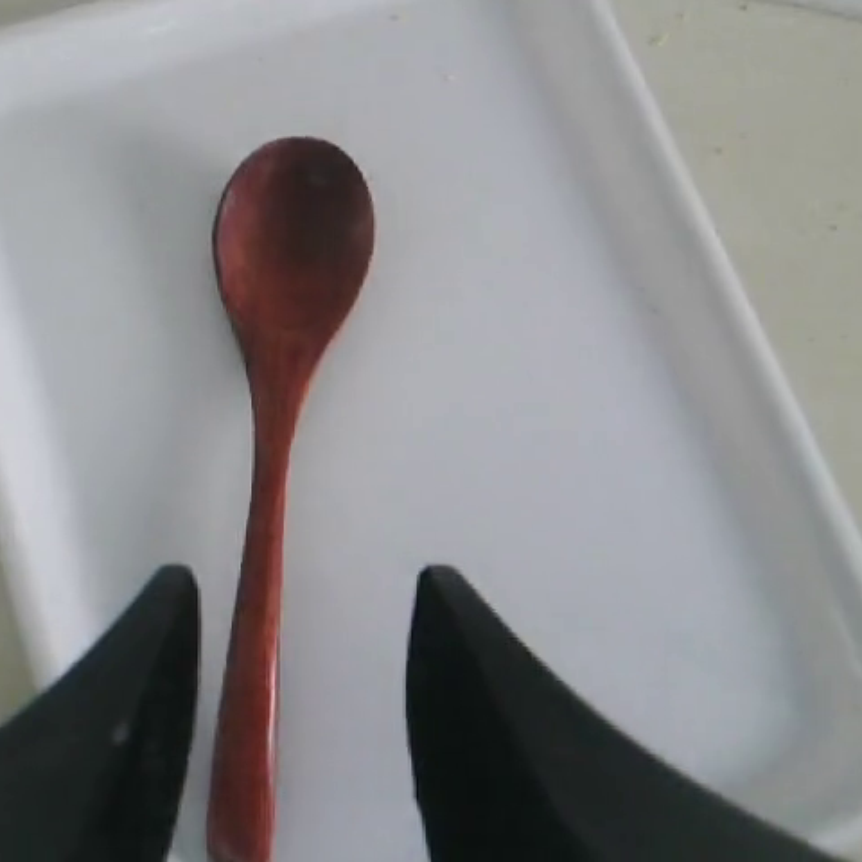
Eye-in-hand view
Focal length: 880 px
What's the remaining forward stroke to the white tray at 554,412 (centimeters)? 11.3
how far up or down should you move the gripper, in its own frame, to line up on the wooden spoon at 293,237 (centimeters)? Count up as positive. 3.1
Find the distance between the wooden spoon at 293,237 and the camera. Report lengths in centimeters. 22.3
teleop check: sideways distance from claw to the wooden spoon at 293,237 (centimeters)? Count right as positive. -0.4
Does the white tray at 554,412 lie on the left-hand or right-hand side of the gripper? right
